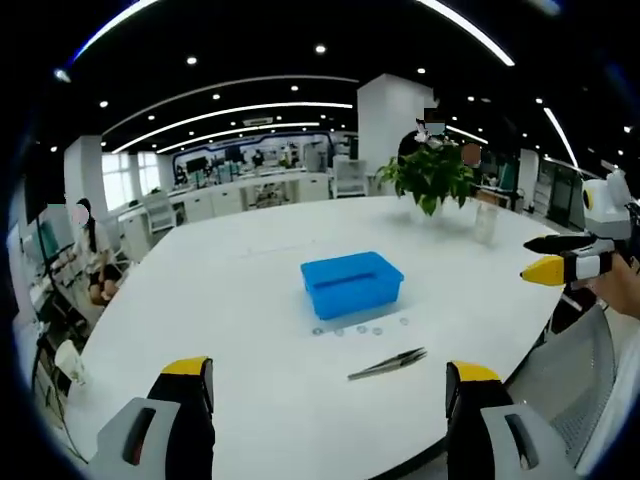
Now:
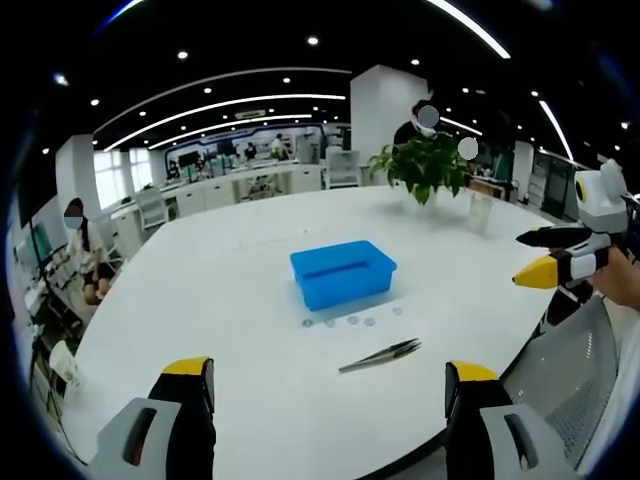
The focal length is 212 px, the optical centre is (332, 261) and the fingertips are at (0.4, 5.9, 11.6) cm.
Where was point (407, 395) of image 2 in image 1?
[412, 402]
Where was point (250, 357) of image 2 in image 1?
[258, 363]
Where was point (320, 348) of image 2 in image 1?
[328, 357]
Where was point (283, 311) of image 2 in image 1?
[291, 320]
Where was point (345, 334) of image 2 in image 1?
[353, 343]
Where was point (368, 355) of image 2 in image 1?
[376, 363]
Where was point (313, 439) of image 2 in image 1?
[319, 444]
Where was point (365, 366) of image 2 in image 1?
[372, 374]
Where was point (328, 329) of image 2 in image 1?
[337, 338]
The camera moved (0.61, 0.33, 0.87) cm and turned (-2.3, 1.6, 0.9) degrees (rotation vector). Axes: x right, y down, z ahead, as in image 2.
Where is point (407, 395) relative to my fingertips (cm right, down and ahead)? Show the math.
Match in image 1: (412, 402)
Lens distortion: too large to triangulate
Estimated depth ≈ 20.1 cm
Right of the camera ≈ 8.8 cm
Down from the camera ≈ 15.8 cm
Offset = (right, down, depth) - fingertips = (8.8, 15.8, 20.1) - (0.4, 5.9, 11.6) = (8.4, 9.9, 8.5) cm
If I closed now, would that point be between the fingertips? no
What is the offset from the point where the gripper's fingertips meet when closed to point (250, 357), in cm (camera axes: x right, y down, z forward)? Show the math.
Match in image 1: (258, 363)
Lens distortion: too large to triangulate
Estimated depth ≈ 25.4 cm
Right of the camera ≈ -11.3 cm
Down from the camera ≈ 13.2 cm
Offset = (right, down, depth) - fingertips = (-11.3, 13.2, 25.4) - (0.4, 5.9, 11.6) = (-11.7, 7.3, 13.8) cm
If I closed now, would that point be between the fingertips? no
